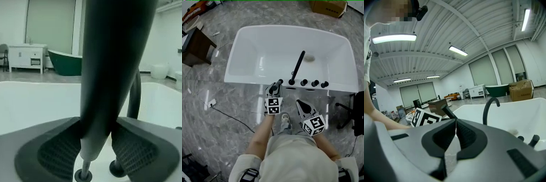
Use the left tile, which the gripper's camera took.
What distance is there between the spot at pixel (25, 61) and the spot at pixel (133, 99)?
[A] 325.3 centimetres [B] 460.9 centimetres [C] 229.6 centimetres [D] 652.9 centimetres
A
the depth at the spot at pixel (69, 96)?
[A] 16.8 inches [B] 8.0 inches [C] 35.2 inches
C
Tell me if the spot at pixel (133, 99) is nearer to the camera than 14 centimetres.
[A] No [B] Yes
A
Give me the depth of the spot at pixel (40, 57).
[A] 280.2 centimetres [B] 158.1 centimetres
A
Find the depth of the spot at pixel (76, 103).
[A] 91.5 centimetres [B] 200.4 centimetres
A
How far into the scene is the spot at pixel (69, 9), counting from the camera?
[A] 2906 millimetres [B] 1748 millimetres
A
